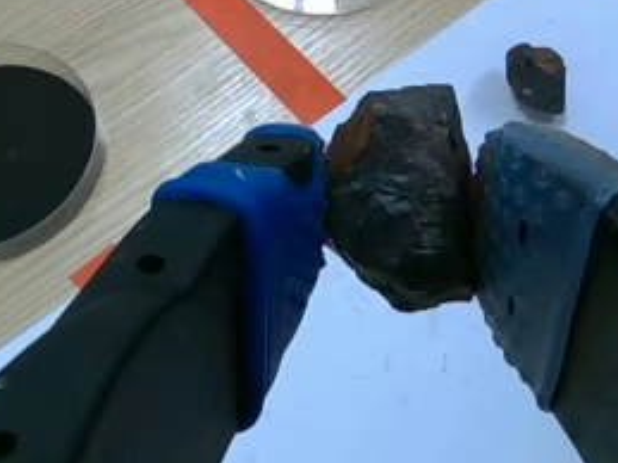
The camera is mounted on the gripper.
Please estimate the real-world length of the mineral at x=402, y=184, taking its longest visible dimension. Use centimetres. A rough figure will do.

~3 centimetres

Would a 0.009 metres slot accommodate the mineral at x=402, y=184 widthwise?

no

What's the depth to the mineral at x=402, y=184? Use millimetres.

~139 millimetres

